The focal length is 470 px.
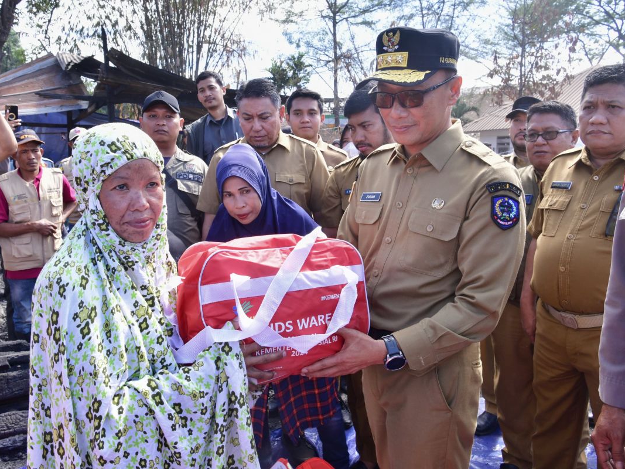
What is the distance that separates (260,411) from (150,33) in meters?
15.4

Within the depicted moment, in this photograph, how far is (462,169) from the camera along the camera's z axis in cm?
200

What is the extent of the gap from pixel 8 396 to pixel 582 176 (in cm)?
461

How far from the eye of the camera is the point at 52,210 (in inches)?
211

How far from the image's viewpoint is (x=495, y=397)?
3.66m

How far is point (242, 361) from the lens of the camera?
171 centimetres

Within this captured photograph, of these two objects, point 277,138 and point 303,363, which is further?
point 277,138

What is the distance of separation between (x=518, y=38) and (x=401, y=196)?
799 inches

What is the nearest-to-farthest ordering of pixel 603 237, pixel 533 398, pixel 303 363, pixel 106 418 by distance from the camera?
pixel 106 418, pixel 303 363, pixel 603 237, pixel 533 398

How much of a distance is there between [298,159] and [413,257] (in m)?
1.93

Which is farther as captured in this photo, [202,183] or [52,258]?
[202,183]

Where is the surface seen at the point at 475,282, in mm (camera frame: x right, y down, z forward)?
(643, 189, 1867)

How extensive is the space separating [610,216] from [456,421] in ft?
4.75

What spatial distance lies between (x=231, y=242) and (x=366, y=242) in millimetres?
708

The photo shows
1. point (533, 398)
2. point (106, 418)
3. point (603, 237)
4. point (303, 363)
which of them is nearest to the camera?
point (106, 418)

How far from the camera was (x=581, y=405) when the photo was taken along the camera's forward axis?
2.86 metres

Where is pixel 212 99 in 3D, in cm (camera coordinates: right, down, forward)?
(-112, -151, 524)

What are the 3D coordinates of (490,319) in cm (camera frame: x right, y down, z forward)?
(72, 34, 191)

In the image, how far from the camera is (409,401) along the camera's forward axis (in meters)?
2.05

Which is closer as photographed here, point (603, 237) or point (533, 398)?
point (603, 237)

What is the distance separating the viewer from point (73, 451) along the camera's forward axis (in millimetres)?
1527

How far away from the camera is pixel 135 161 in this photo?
5.68ft

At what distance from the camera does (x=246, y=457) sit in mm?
1719
